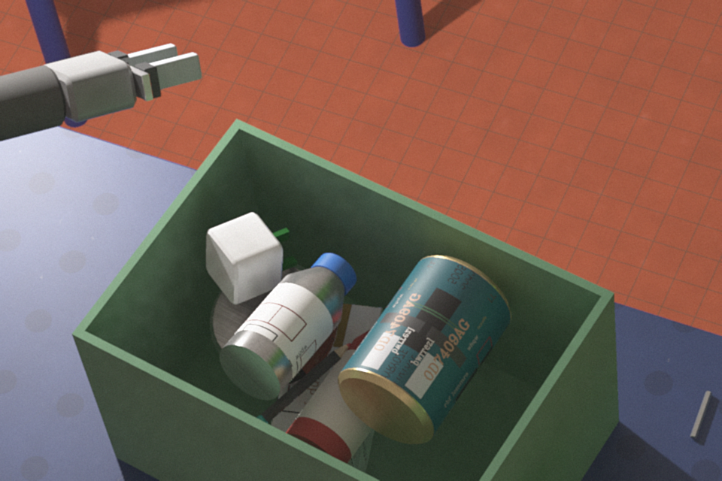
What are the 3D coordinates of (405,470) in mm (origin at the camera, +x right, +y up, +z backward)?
(32, -162, -1918)

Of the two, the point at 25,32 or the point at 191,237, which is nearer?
the point at 191,237

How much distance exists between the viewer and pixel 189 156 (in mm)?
2936

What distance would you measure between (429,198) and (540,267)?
1.07 metres

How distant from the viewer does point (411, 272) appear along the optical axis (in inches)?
75.35

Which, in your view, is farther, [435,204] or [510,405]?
[435,204]

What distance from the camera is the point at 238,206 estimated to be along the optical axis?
6.368 ft

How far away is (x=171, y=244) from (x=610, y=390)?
31.8cm

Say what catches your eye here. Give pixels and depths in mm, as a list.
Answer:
- can [424,349]: 1774 mm

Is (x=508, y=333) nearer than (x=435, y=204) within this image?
Yes

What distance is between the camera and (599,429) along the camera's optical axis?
74.41 inches

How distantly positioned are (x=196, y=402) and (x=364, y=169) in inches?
45.06

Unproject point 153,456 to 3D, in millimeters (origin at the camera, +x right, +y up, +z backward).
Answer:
(-145, -151, -1905)

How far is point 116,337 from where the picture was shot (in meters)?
1.86

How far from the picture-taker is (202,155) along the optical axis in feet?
9.63

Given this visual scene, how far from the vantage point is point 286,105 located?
296.1 cm

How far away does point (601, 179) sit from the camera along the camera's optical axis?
2867 millimetres

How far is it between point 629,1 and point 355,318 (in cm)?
116.6
